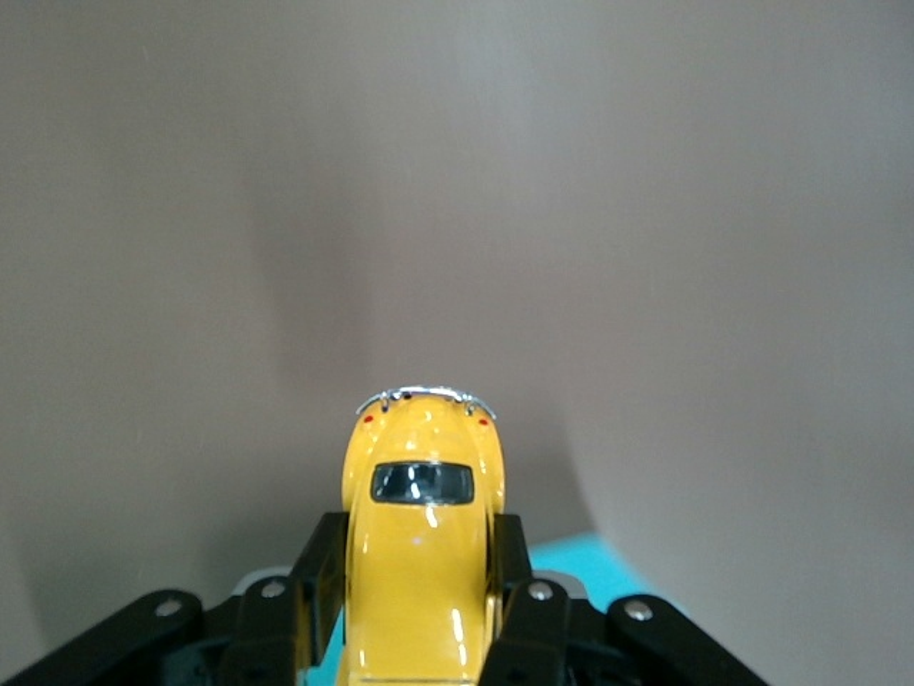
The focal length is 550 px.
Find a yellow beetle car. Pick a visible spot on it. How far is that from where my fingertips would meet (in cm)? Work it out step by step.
Where the fingertips would meet: pixel (424, 546), depth ≈ 16.4 cm
Yellow beetle car: pixel (423, 470), depth ≈ 14.8 cm
Ahead = object depth − fingertip depth = 14.8 − 16.4 = -1.6 cm
Right of the fingertips ≈ 0.1 cm
Down from the fingertips ≈ -2.6 cm
Straight-line distance = √(ahead² + right² + down²) = √((-1.6)² + 0.1² + (-2.6)²) = 3.1 cm
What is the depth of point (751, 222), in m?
0.329
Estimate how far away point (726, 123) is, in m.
0.323
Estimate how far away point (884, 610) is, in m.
0.354
